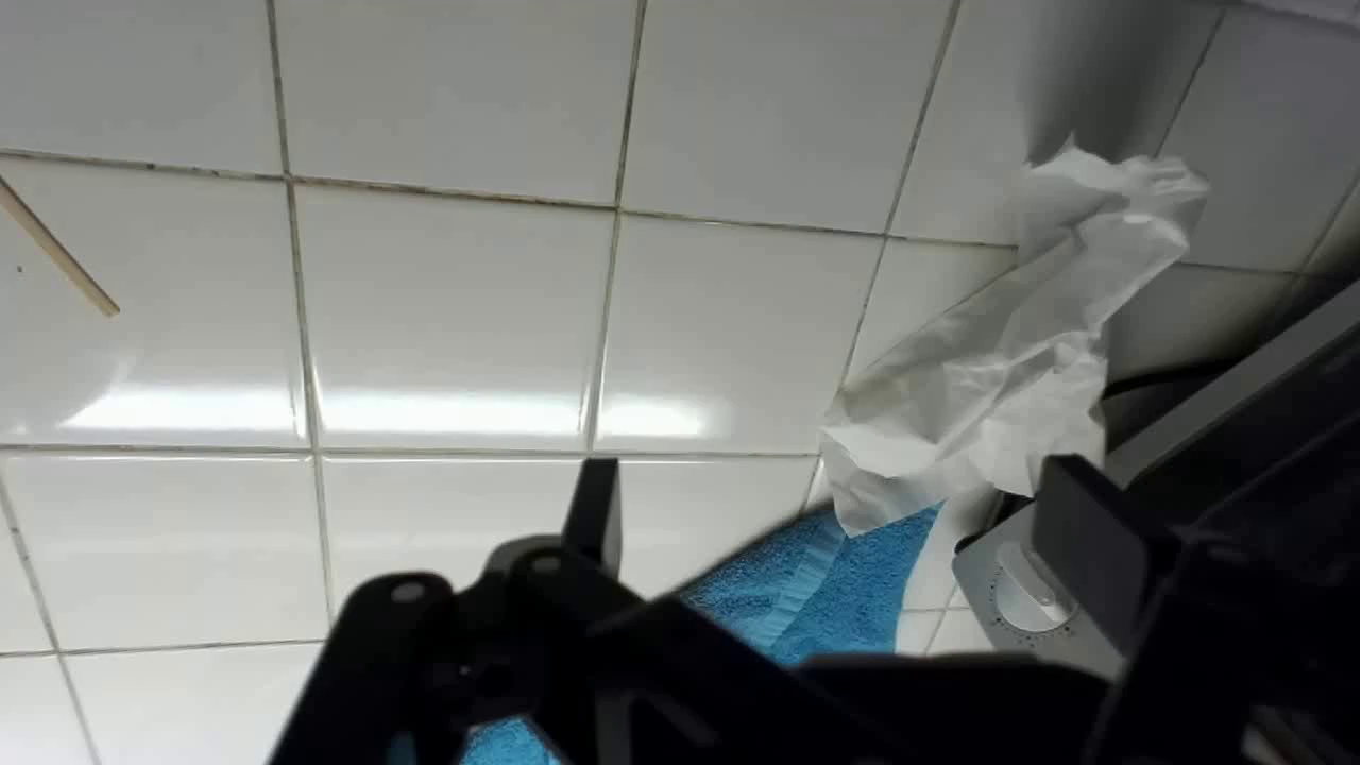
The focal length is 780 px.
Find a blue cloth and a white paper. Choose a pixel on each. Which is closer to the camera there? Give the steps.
Blue cloth: pixel (800, 593), depth ≈ 39.7 cm
White paper: pixel (974, 400), depth ≈ 32.0 cm
Comparison: 32.0 < 39.7
Answer: white paper
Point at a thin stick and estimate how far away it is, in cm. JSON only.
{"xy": [12, 203], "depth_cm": 25.0}
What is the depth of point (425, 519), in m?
0.35
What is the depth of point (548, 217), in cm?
28.6
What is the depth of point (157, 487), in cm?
31.4
